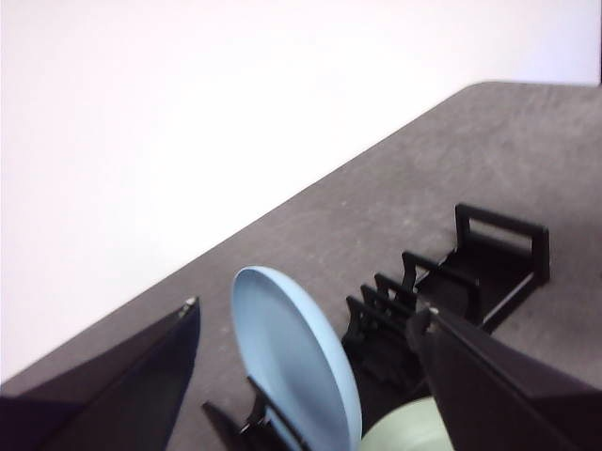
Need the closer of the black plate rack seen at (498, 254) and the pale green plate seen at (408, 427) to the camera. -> pale green plate
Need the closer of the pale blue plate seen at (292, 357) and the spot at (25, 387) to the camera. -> pale blue plate seen at (292, 357)
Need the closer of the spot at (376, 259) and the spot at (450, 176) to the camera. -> spot at (376, 259)
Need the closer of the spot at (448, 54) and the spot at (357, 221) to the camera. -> spot at (357, 221)
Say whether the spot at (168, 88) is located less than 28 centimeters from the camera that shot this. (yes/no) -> no
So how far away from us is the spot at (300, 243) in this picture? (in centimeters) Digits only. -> 73.2
